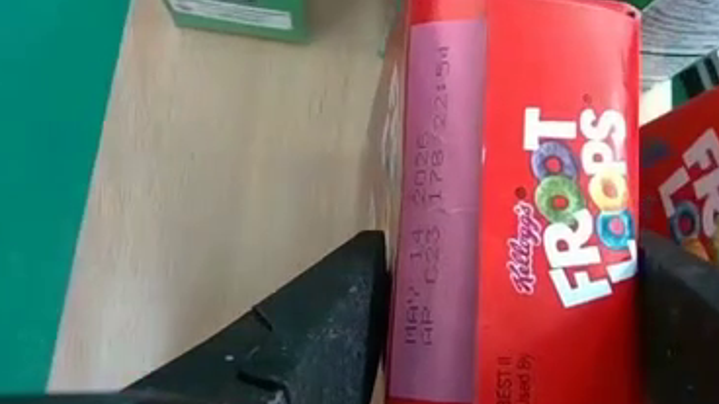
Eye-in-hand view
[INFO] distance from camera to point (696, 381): 0.077 m
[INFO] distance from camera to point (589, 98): 0.091 m
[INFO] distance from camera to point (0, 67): 0.360 m
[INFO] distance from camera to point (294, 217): 0.211 m
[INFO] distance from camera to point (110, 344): 0.202 m
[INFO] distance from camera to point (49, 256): 0.348 m
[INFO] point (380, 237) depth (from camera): 0.102 m
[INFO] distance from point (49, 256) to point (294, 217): 0.192 m
